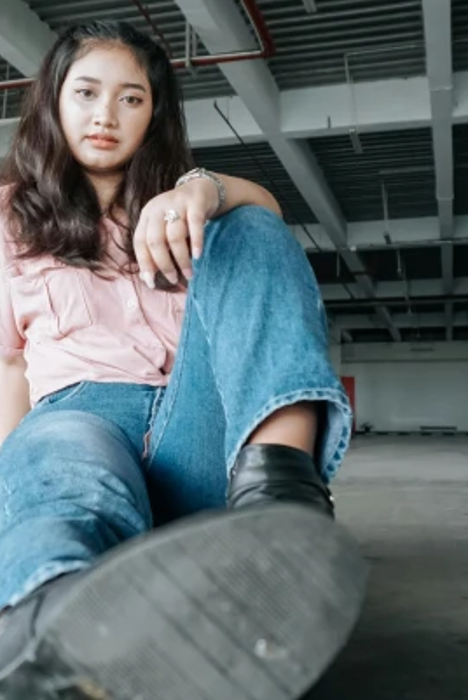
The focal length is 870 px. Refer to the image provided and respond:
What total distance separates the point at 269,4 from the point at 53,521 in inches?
261

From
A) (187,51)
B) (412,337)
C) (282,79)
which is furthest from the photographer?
(412,337)

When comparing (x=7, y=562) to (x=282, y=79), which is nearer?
(x=7, y=562)

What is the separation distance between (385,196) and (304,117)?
331 cm

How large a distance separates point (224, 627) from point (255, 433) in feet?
0.88

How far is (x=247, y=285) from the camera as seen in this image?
2.54 ft

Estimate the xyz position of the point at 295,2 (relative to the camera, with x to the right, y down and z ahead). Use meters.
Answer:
(0.47, -2.65, 6.60)

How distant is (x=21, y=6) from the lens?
6.54m

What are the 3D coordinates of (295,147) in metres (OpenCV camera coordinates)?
(0.64, -2.12, 9.10)

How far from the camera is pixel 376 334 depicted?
78.8 feet

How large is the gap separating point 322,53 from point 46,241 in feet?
23.2

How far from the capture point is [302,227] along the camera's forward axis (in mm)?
13200

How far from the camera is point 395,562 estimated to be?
59.8 inches

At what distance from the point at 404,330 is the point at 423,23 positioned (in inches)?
674

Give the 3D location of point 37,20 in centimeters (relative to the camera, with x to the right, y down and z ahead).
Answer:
(-158, -267, 681)

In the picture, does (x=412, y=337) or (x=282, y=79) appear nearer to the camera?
(x=282, y=79)

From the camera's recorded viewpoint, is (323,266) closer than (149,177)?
No

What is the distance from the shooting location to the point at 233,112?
332 inches

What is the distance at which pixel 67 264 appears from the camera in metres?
1.03

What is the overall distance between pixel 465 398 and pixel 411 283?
21.4 feet

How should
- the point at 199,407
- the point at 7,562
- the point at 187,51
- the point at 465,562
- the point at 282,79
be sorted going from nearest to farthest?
the point at 7,562
the point at 199,407
the point at 465,562
the point at 187,51
the point at 282,79

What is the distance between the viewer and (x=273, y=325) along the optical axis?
29.6 inches

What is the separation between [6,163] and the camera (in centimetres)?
114
